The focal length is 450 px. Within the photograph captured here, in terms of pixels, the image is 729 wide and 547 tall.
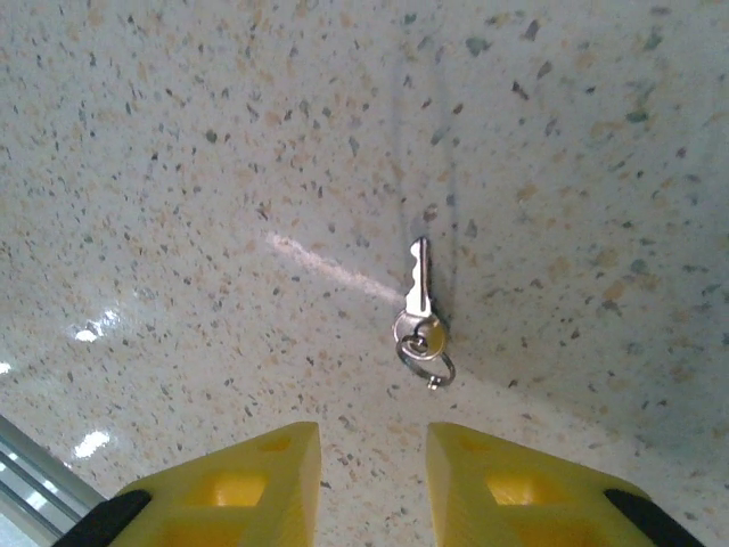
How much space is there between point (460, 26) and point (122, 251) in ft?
0.410

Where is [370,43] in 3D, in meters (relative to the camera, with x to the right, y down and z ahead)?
(0.001, -0.049, 0.093)

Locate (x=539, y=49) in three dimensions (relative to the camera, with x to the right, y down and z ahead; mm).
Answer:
(32, -42, 81)

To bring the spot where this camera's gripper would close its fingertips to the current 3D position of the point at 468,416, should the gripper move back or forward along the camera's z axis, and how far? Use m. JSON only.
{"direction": "forward", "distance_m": 0.020}

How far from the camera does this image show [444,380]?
112mm

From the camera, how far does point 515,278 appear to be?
0.316 ft

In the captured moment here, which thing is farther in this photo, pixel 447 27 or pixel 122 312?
pixel 122 312

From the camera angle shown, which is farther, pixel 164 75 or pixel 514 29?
pixel 164 75

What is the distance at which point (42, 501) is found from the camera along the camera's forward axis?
247 mm

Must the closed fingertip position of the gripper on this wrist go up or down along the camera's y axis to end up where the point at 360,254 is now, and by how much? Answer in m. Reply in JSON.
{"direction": "up", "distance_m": 0.040}

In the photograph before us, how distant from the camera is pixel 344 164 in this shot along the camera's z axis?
0.105m

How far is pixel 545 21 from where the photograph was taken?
7.9 centimetres

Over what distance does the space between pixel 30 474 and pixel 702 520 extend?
30.2cm

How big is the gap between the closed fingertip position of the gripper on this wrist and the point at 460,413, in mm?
30

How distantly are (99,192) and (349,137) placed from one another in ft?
0.306

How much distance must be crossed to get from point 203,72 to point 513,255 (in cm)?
8.9

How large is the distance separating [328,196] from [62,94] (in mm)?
97

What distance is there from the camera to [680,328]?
0.086 m

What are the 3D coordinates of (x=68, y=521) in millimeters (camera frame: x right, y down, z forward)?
(-162, 132, 240)

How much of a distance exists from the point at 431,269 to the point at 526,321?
24 millimetres

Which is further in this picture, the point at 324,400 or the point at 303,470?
the point at 324,400

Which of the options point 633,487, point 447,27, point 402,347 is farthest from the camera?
point 402,347

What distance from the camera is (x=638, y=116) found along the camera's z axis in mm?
78

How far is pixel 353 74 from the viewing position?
0.097 meters

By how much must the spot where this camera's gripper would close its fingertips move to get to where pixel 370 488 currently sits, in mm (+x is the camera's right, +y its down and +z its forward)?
(0, 29, 42)

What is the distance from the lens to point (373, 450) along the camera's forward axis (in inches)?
5.11

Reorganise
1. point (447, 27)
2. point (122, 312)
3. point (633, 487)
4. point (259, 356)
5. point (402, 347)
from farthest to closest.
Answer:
point (122, 312) → point (259, 356) → point (402, 347) → point (447, 27) → point (633, 487)
